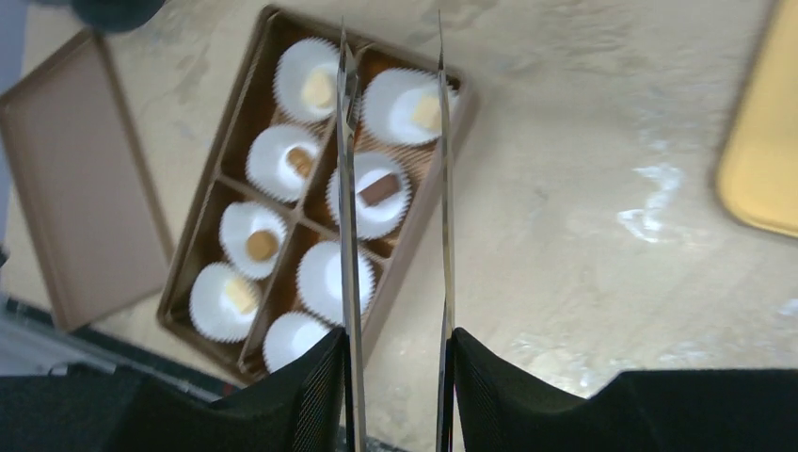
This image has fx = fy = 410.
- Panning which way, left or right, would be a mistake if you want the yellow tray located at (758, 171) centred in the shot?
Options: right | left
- left
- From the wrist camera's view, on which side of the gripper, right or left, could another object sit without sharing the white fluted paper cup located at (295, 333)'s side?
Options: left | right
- right
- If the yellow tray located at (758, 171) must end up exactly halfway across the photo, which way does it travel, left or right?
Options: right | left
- left
